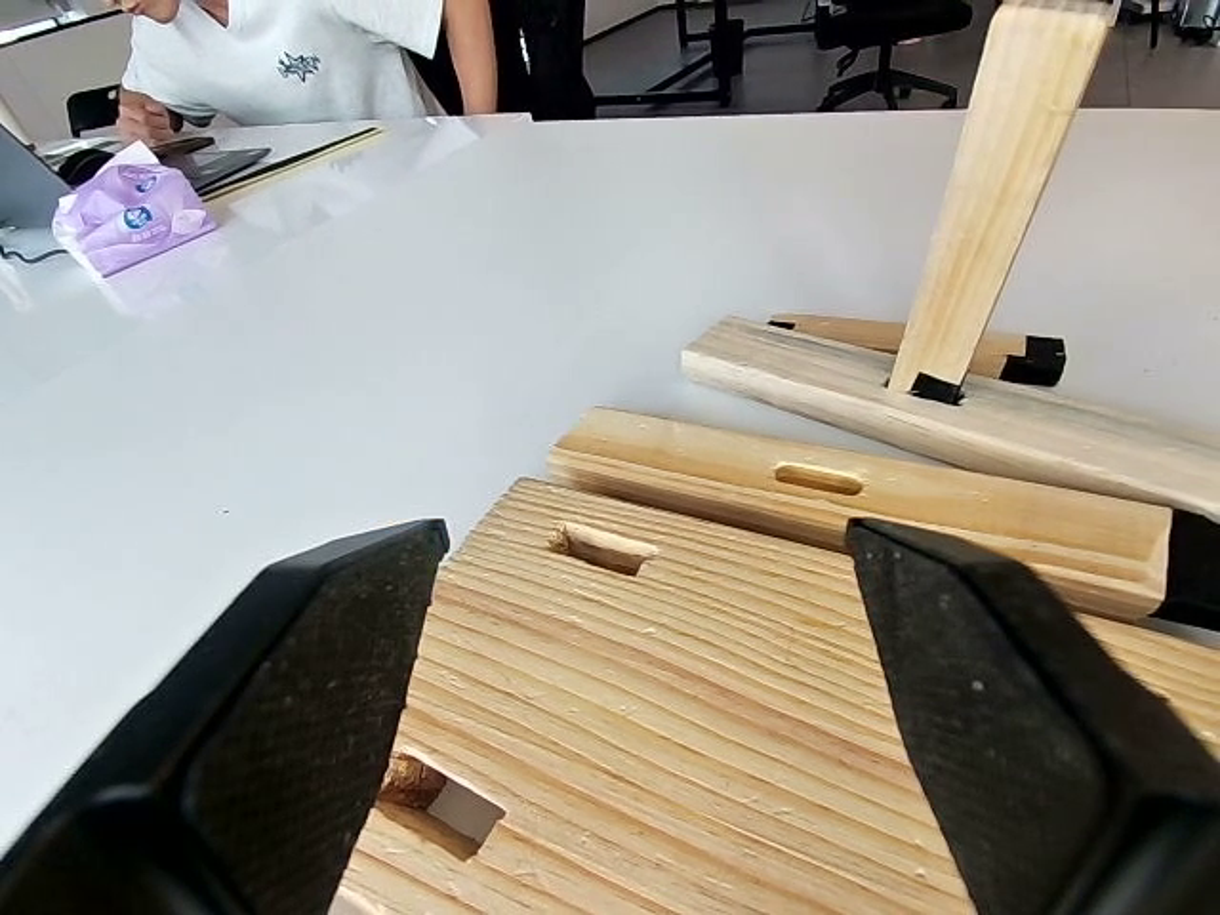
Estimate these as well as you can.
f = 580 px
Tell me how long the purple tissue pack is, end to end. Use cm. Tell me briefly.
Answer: I make the purple tissue pack about 12.4 cm.
